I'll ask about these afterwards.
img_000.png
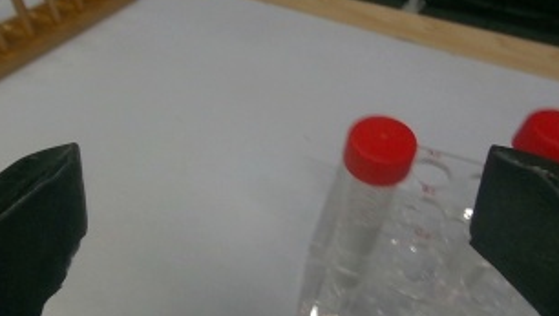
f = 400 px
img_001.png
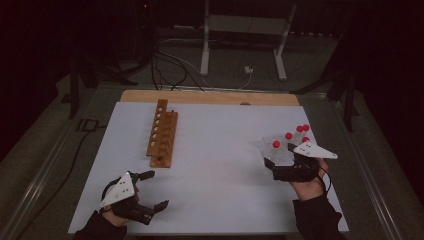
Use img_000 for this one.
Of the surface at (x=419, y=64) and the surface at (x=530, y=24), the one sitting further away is the surface at (x=530, y=24).
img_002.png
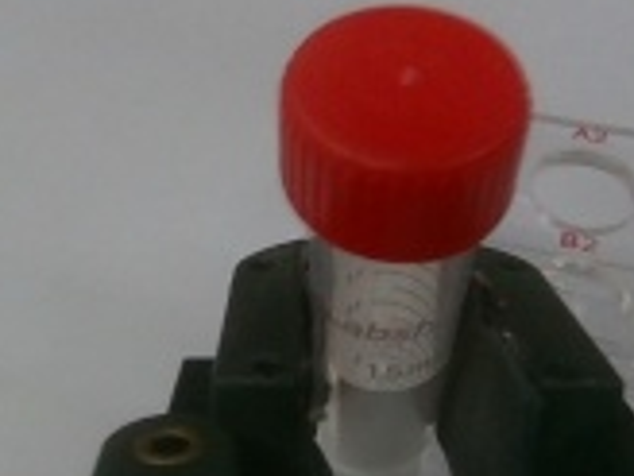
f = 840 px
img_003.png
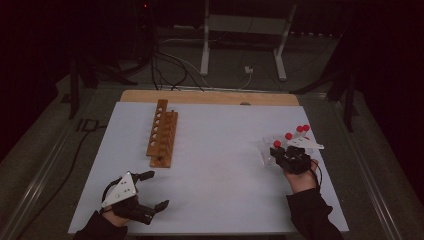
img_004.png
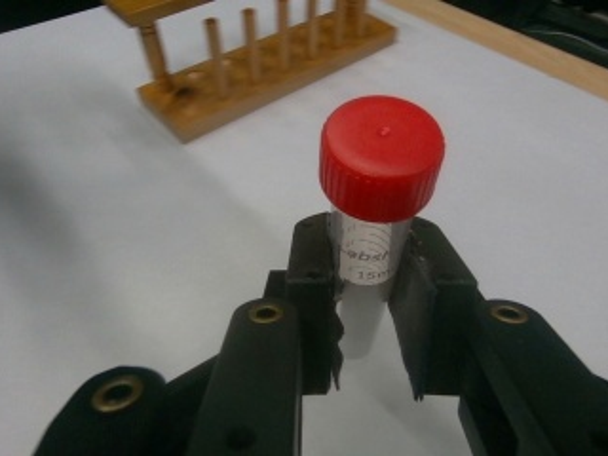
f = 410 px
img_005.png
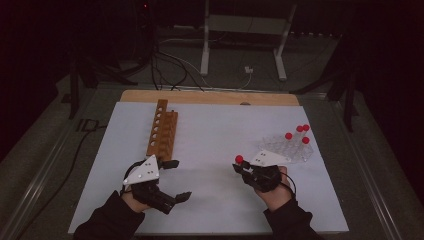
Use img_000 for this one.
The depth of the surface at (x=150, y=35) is 0.39 m.
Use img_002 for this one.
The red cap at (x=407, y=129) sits 0.06 m from the camera.
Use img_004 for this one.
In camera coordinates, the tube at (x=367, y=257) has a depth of 0.08 m.
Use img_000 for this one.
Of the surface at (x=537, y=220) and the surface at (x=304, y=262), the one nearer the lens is the surface at (x=537, y=220).
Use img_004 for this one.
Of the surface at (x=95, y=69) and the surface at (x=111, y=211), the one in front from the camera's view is the surface at (x=111, y=211).
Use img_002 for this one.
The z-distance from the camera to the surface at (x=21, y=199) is 0.23 m.
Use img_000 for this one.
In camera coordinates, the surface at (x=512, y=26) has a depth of 1.62 m.
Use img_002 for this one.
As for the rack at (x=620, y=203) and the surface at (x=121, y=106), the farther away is the surface at (x=121, y=106).
